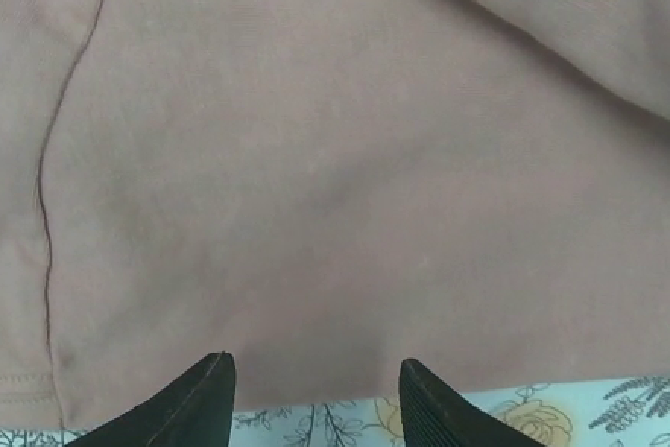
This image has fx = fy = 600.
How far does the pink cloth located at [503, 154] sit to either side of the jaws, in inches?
right 1.8
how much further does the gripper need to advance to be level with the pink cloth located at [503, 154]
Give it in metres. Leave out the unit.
0.039
